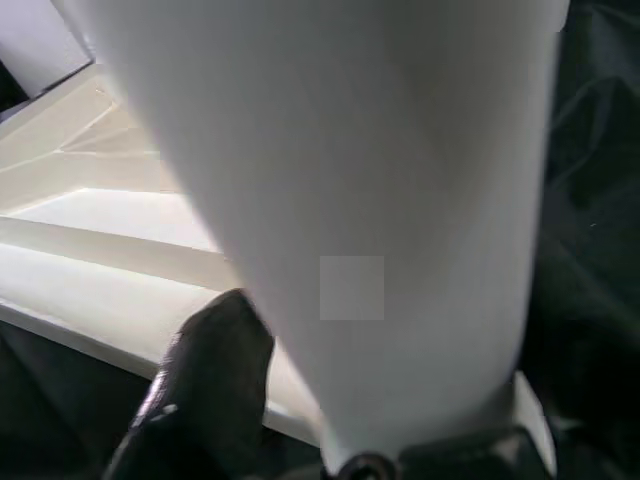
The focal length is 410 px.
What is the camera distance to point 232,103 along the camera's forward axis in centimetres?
5.1

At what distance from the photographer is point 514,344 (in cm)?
6.1

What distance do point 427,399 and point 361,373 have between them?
0.036 feet

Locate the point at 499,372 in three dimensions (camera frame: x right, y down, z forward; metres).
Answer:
(0.027, 0.021, 0.061)

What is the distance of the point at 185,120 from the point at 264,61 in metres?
0.015

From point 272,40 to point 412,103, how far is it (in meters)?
0.018

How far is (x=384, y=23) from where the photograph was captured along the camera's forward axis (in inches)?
1.74

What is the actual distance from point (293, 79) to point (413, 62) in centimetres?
1.4

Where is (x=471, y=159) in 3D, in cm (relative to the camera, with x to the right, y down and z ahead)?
(2.1, -1.1, 5.6)

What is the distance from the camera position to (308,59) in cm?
4.6

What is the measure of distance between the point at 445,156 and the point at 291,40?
25mm

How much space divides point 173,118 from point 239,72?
0.044ft

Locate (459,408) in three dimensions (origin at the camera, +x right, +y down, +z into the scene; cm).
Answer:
(2.1, 2.7, 6.2)

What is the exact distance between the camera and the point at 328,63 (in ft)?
0.151

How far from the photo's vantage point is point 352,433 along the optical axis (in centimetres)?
6.7

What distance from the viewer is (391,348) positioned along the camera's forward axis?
5.7 cm

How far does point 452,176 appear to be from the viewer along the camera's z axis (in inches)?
2.19

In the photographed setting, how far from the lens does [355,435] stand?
2.63 inches
